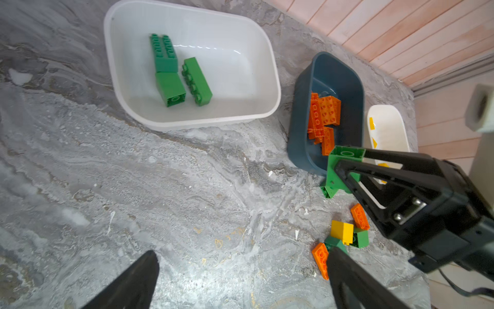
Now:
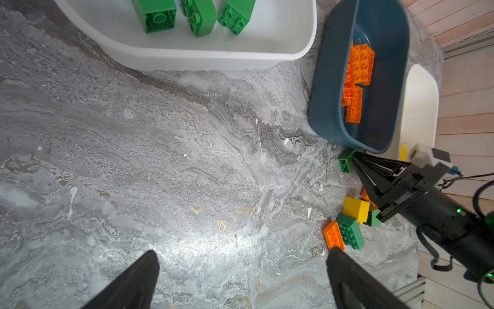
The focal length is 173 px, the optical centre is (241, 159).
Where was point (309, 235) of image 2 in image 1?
[299, 256]
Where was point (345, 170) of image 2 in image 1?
[327, 196]
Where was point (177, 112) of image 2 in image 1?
[185, 156]
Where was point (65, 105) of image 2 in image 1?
[113, 156]
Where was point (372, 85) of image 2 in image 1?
[342, 125]
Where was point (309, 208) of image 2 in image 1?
[297, 230]
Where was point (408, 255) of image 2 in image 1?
[414, 283]
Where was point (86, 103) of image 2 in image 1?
[125, 154]
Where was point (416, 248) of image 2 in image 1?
[422, 276]
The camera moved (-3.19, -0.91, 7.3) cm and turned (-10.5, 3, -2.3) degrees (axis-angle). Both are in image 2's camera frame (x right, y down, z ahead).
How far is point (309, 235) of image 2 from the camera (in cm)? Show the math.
Same point in image 1: (299, 256)
Lens distortion: small, but non-square pixels can throw off triangulation
Depth ≈ 31.9 cm
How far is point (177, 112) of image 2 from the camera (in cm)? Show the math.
Same point in image 1: (185, 156)
Lens distortion: small
Without the rotation = (185, 156) rotated by (10.5, -3, 2.3) degrees = (174, 121)
Shift in y = 121 - 112 = 9 px, too small to triangulate
Depth ≈ 20.5 cm
